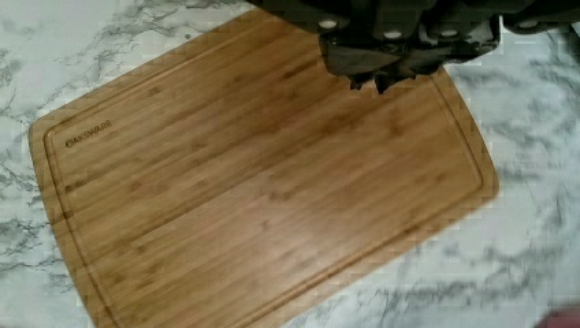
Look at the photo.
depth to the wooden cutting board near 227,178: 16.6 inches.
